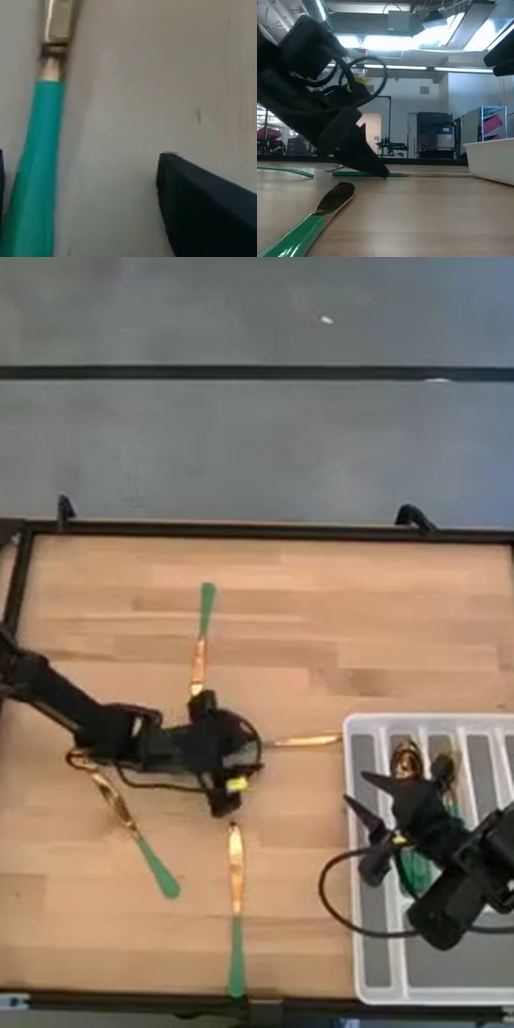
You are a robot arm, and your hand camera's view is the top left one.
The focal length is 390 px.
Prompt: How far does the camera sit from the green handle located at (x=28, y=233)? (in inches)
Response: 3.7 inches

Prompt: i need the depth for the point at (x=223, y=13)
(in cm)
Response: 14.2 centimetres

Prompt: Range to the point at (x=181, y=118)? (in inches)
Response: 4.7 inches

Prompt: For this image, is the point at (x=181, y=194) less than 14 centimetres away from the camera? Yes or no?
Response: Yes

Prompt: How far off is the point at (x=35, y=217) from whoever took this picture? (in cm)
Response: 9.5 centimetres

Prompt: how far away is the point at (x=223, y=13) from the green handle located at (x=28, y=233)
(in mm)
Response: 99 millimetres

